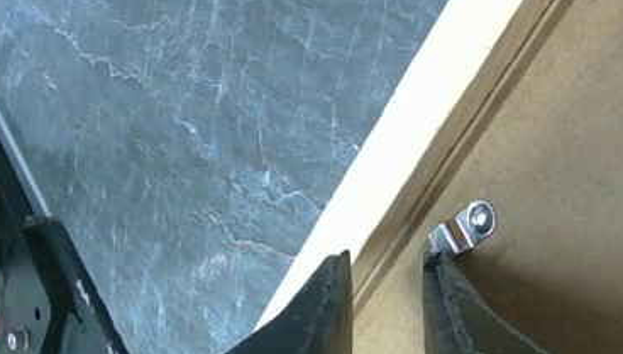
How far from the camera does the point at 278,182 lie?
0.694 ft

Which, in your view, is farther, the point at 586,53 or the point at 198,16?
the point at 198,16

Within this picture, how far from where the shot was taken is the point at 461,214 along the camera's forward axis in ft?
0.484

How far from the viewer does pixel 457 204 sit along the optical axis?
5.82 inches

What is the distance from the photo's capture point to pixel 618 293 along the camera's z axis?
4.74 inches

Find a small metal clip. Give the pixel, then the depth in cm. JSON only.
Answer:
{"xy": [464, 227], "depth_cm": 14.6}

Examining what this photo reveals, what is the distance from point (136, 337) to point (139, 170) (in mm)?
63

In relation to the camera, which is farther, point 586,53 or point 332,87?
point 332,87

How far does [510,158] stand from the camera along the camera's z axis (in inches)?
5.43

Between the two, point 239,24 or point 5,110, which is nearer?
point 239,24

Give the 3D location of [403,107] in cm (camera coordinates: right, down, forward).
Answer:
(1.9, -1.4, 14.5)

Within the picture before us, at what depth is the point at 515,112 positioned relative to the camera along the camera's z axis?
13.7cm

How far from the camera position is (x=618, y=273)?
0.120 metres

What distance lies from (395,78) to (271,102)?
5.0cm

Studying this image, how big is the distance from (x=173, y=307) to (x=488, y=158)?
0.152 metres

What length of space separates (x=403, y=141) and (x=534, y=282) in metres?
0.037

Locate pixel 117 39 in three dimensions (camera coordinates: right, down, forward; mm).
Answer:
(-72, -52, 286)

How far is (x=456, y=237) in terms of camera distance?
146mm
